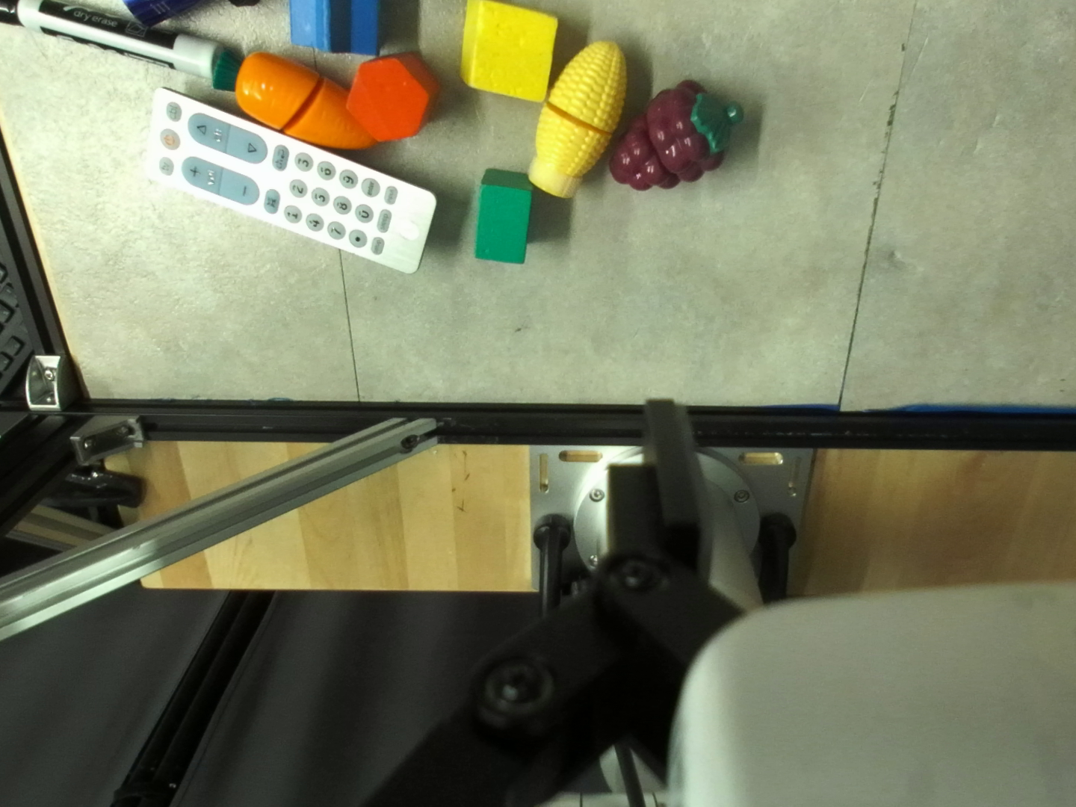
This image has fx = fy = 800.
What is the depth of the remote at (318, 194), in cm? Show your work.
Actual size ~ 14.9 cm
Edges: (151, 131), (426, 236)
Apparent size = sqrt((426 - 151)**2 + (236 - 131)**2) = 294 px
Distance = focal length * actual size / apparent size = 800 * 14.9 / 294 = 40.5 cm
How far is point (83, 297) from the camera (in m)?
0.476
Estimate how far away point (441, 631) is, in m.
1.132
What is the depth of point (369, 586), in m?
0.583
